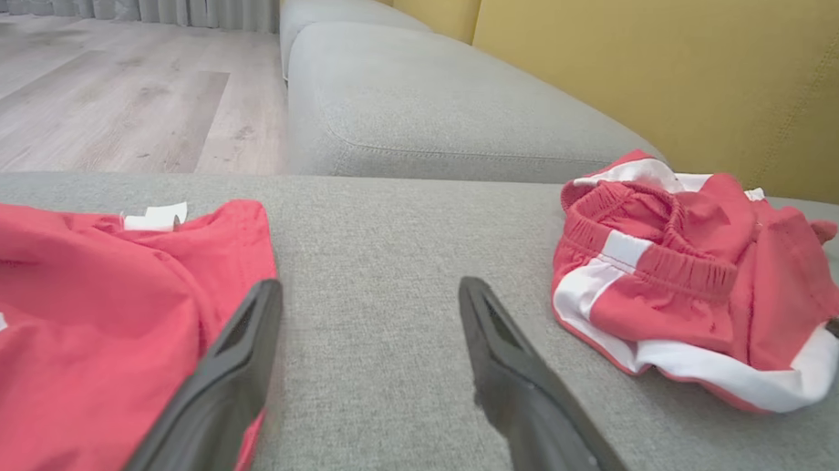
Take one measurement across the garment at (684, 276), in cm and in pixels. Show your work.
True span ≈ 15.4 cm
Endpoints: (562, 238), (826, 320)
Apparent span = √((826 - 562)² + (320 - 238)²) = 276 px
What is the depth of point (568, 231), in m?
0.239
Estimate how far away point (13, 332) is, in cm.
15.3
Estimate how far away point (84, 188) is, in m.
0.323
